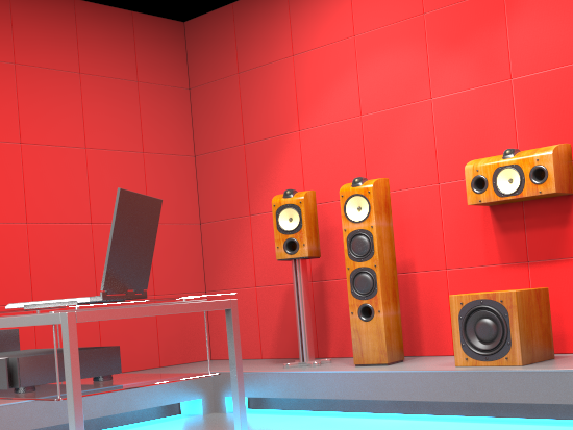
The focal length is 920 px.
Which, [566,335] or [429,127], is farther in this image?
[429,127]

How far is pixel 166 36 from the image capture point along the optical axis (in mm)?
6729

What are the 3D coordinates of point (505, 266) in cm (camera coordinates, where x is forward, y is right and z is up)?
(519, 120, -28)

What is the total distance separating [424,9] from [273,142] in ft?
4.45

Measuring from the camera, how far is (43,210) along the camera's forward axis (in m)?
5.72

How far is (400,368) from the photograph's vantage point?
484 cm

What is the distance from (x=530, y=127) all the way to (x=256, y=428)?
7.13 feet

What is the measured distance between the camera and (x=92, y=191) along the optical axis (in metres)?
6.04

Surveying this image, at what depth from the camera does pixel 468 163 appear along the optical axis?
16.8 ft

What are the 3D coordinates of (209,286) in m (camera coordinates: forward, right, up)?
(6.68, -0.56, -0.52)

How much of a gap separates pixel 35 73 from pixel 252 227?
5.83ft

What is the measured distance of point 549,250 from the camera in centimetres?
503

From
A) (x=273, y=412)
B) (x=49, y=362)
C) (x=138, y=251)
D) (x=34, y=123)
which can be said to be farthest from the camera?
(x=34, y=123)

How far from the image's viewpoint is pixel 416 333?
555 centimetres

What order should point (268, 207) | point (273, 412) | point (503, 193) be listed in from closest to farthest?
point (503, 193) → point (273, 412) → point (268, 207)

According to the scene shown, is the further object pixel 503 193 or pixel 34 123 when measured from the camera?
pixel 34 123

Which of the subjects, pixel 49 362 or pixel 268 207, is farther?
pixel 268 207

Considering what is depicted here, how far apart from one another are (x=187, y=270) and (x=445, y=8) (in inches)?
99.3

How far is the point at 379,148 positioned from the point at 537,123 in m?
1.01

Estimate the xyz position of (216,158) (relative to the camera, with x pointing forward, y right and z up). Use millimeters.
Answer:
(6657, -507, 402)

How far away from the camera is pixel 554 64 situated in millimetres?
5036

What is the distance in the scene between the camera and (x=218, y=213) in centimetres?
664

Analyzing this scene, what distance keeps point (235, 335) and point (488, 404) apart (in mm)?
2526
